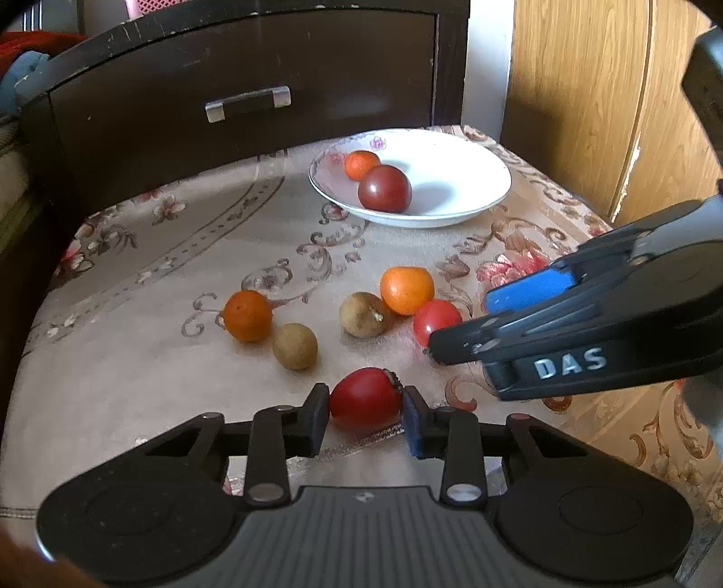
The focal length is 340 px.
Is distance camera to the brownish fruit near (363, 315) smaller than 37 centimetres?
Yep
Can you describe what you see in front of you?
Several small round fruit-like items and a white plate sit on a floral-patterned surface, with a black gripper in the foreground and a dark panel with a metal handle behind.
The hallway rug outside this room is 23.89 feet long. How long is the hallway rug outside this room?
The hallway rug is 23.89 feet long.
depth from camera for the tan round fruit near (295, 346)
(in cm)
17.7
From the camera's point of view, is the spot at pixel (382, 145) more than 80 centimetres away?
Nope
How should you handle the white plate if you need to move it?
Grip it by the rim and keep it level so that nothing rolls out.
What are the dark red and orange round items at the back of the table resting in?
In the white plate.
